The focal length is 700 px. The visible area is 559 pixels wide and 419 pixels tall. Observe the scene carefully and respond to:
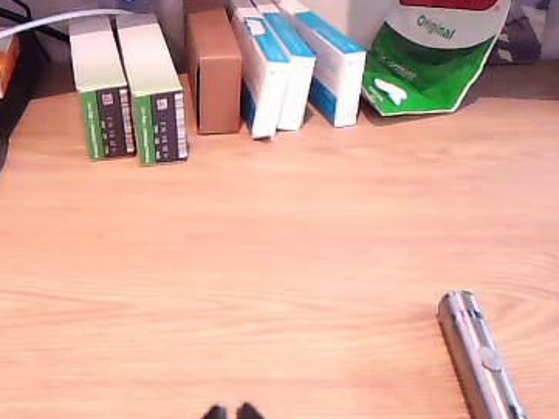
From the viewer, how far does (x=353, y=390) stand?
0.292 m

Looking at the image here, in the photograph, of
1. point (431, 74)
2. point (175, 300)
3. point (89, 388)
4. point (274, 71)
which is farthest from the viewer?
point (431, 74)

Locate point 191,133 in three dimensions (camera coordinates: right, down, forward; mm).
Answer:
(-62, -54, 498)

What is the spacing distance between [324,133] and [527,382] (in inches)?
9.74

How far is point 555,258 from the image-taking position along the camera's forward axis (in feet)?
1.232

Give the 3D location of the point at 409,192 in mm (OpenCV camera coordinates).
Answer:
(77, -10, 433)

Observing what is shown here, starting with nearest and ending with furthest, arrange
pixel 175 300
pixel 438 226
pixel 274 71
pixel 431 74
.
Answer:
pixel 175 300 → pixel 438 226 → pixel 274 71 → pixel 431 74

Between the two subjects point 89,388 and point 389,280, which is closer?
point 89,388

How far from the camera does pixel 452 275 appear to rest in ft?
1.187

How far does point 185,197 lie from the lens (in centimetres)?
42.4

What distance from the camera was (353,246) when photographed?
0.383 metres

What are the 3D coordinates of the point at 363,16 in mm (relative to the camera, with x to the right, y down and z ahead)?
(69, -162, 620)

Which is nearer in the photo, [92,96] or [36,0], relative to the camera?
[92,96]

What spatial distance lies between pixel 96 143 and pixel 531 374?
29.6 centimetres

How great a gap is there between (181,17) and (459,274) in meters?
0.353

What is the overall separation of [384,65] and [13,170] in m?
0.294

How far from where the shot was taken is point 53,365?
0.299 metres

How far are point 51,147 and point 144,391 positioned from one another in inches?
9.75

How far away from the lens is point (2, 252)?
1.221ft

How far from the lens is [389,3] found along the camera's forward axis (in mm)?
614

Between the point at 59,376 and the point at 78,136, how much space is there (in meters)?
0.239

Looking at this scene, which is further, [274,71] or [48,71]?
[48,71]

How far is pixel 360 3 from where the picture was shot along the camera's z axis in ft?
2.013
